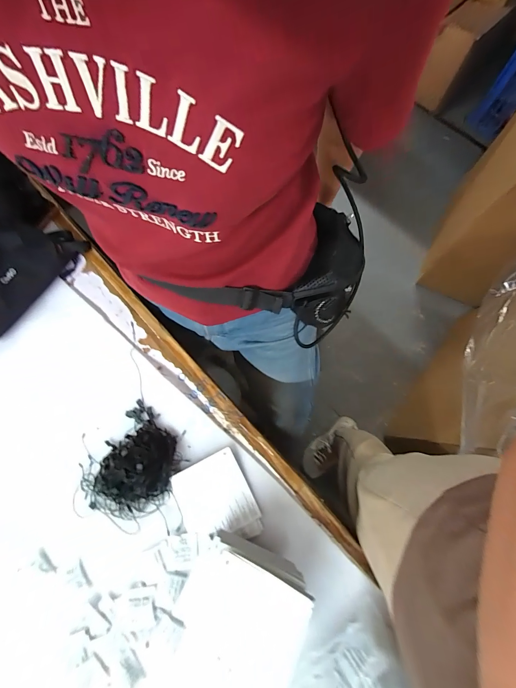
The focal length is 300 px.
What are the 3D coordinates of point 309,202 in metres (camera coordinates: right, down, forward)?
(0.057, -0.157, 0.329)

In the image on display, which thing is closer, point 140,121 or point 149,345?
point 140,121

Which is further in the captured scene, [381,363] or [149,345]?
[381,363]

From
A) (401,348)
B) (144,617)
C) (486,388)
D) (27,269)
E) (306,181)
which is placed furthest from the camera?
(401,348)

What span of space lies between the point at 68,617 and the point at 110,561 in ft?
0.232

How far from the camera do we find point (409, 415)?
112.6 centimetres

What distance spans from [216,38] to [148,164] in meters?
0.081

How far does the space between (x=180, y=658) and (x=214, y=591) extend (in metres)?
0.082

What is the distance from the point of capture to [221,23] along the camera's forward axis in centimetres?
14.7

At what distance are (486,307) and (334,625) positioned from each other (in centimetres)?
82.9

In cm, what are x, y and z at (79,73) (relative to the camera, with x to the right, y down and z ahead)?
(-10.2, -15.5, 17.0)

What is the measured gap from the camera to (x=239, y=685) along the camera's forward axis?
13.44 inches

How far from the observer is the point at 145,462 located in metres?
0.391

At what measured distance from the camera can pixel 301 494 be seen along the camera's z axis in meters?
0.415

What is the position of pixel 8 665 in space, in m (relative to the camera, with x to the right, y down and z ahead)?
(-0.303, 0.391, 0.362)

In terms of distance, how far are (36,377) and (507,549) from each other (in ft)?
2.351

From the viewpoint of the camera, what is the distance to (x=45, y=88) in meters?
0.178

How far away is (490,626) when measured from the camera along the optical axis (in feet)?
0.534

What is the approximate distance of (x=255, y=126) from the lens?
0.184m

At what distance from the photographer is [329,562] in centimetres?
37.6

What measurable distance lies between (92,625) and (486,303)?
105.5 cm

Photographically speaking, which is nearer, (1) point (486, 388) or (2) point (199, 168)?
(2) point (199, 168)

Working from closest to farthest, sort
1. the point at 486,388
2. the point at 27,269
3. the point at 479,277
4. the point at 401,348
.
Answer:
1. the point at 27,269
2. the point at 486,388
3. the point at 479,277
4. the point at 401,348
